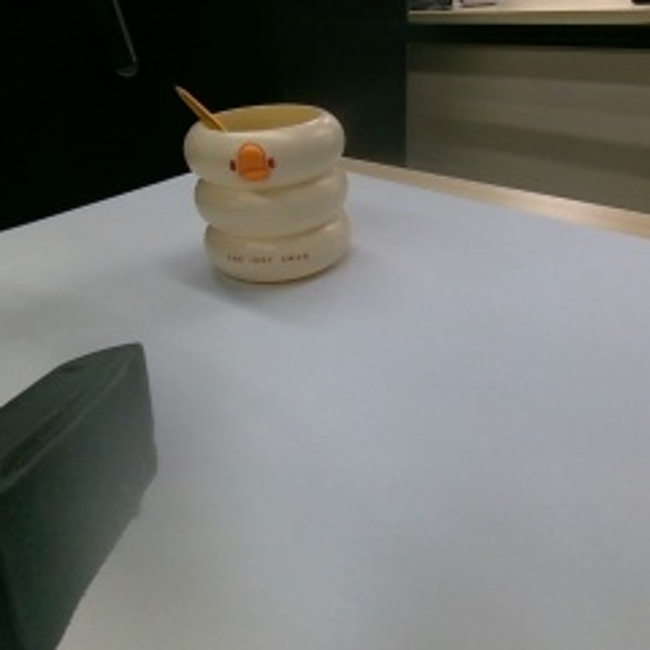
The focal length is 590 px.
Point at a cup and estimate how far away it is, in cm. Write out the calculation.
Pixel: (266, 199)
Opposite edges: (196, 197), (344, 188)
Apparent span = √((344 - 196)² + (197 - 188)²) = 148 px
Actual span ≈ 9.6 cm
Depth = focal length · actual span / apparent span = 590 · 9.6 / 148 = 38.3 cm
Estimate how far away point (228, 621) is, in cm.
18.6
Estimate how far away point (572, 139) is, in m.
1.501
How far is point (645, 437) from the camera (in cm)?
24.6
